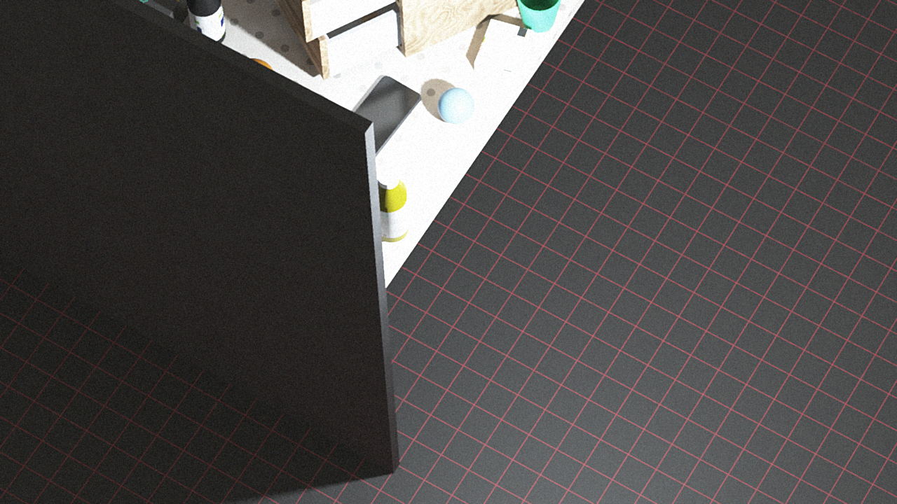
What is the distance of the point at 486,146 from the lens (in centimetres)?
530.5

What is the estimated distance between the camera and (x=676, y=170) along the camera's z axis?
527.6 centimetres

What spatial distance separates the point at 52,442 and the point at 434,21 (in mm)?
1030

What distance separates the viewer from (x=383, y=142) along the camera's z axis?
14.992ft

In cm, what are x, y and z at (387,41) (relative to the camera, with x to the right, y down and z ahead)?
(-9.2, -32.1, 462.1)

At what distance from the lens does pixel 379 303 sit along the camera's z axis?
4.466m

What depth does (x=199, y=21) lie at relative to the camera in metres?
4.596

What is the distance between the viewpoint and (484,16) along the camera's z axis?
15.298 feet

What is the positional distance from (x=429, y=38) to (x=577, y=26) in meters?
0.826

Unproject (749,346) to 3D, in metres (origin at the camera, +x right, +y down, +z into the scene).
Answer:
(0.507, 0.160, 5.115)

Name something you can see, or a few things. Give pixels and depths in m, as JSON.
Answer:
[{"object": "box", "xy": [504, 51], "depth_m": 4.617}]

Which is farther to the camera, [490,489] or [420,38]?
[490,489]

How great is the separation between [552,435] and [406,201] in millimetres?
764

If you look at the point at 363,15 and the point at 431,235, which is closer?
the point at 363,15

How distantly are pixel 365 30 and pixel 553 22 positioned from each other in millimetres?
303

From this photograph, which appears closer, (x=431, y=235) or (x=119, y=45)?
(x=119, y=45)

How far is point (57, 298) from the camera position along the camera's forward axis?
203.95 inches

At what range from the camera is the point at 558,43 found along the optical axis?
540.1 cm
